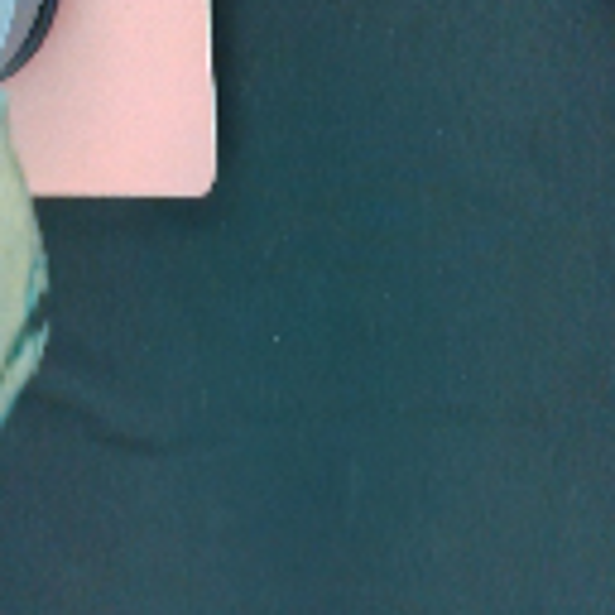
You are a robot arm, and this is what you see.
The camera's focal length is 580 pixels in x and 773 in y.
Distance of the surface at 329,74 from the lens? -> 296 millimeters.
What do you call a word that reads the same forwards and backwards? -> It is called a palindrome.
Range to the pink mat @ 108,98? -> 293 millimeters.
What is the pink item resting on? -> It is resting on a dark blue-green cloth-like surface.
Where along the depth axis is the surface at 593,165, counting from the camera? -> 315 millimeters.
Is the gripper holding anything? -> No, nothing can be seen held in a gripper in this photo.
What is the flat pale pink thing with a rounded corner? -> It looks like a board, mat or tray, but only its corner is in view.
